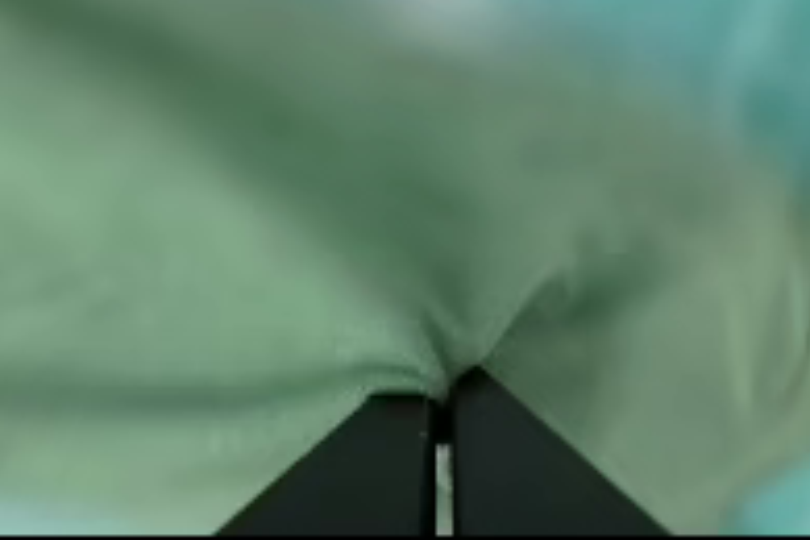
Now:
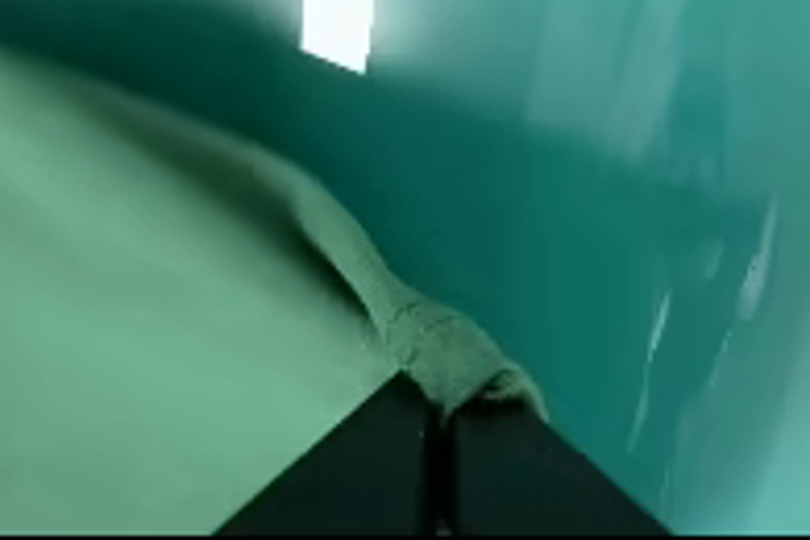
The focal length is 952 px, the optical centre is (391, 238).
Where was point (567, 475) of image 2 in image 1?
on the gripper
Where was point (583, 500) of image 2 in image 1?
on the gripper
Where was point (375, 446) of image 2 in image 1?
on the gripper
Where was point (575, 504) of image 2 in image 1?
on the gripper
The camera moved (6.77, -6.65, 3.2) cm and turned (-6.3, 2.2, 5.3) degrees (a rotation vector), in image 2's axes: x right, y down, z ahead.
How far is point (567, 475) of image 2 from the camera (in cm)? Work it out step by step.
Same point in image 1: it moves with the camera, so can't triangulate
Estimated depth ≈ 11.9 cm
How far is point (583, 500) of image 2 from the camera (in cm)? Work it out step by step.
Same point in image 1: it moves with the camera, so can't triangulate
Estimated depth ≈ 11.4 cm
